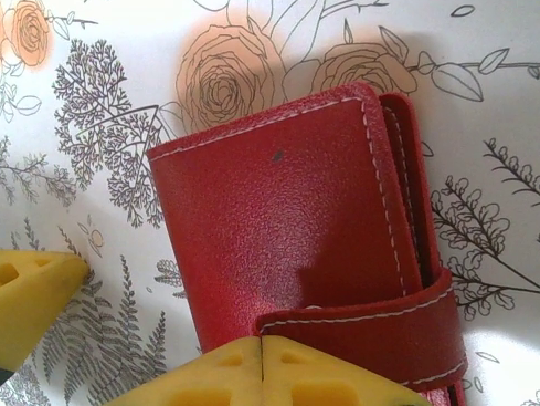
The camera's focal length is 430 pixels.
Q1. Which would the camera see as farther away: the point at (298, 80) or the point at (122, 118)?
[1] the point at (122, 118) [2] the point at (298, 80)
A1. [1] the point at (122, 118)

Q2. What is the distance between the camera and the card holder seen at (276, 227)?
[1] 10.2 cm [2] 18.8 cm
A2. [1] 10.2 cm

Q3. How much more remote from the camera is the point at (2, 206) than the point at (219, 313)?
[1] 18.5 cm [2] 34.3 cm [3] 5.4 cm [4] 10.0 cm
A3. [4] 10.0 cm

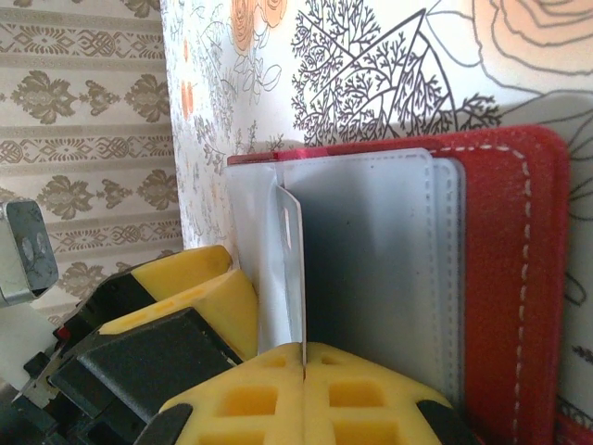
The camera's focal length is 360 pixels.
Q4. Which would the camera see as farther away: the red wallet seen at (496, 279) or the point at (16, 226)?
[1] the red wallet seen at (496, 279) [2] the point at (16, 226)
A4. [2] the point at (16, 226)

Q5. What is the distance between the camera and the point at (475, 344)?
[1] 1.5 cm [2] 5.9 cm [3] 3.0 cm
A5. [2] 5.9 cm

